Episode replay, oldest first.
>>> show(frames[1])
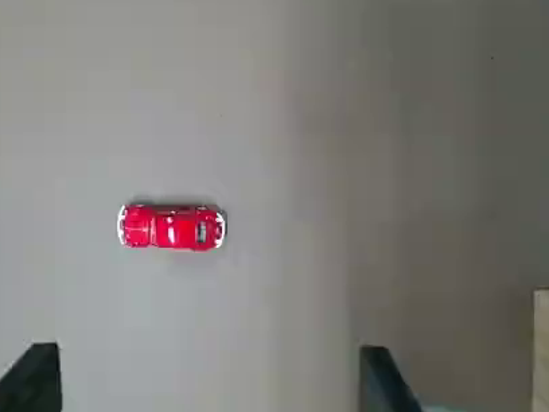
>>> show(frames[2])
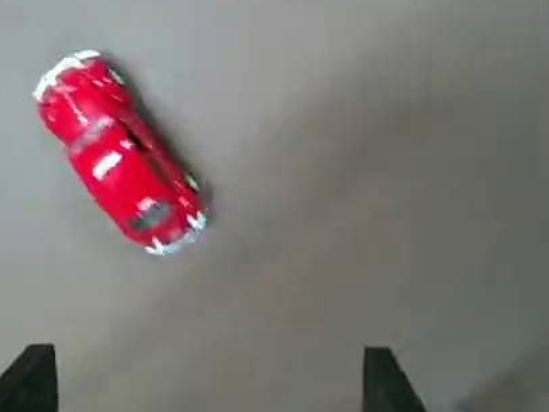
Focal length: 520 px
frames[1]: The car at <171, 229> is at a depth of 56.0 centimetres.
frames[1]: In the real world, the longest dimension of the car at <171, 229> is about 11.9 centimetres.
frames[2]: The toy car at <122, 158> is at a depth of 26.1 centimetres.
